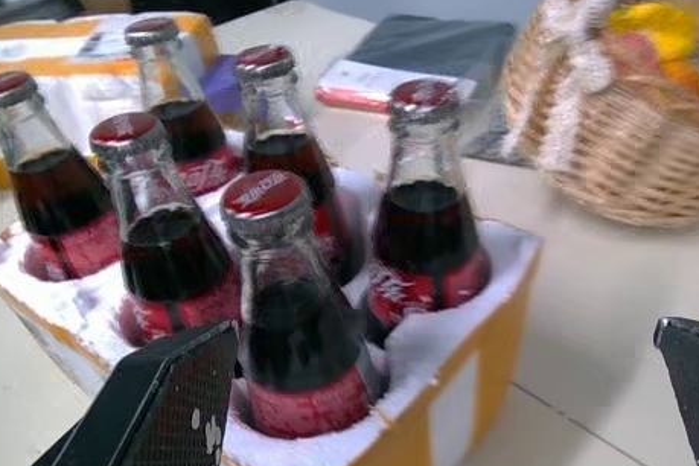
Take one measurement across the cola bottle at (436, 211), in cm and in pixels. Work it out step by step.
Real size ≈ 9.0 cm
Endpoints: (423, 311), (453, 89)
Size in pixels = sqrt((453 - 423)^2 + (311 - 89)^2) = 224 px
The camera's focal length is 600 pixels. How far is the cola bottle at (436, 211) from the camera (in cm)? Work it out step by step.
Distance from the camera = focal length * real size / size in pixels = 600 * 9.0 / 224 = 24.1 cm
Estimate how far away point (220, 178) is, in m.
0.357
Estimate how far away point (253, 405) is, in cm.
22.9
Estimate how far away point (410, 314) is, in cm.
25.9
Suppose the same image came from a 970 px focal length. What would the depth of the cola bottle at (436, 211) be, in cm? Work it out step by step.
Distance from the camera = focal length * real size / size in pixels = 970 * 9.0 / 224 = 39.0 cm
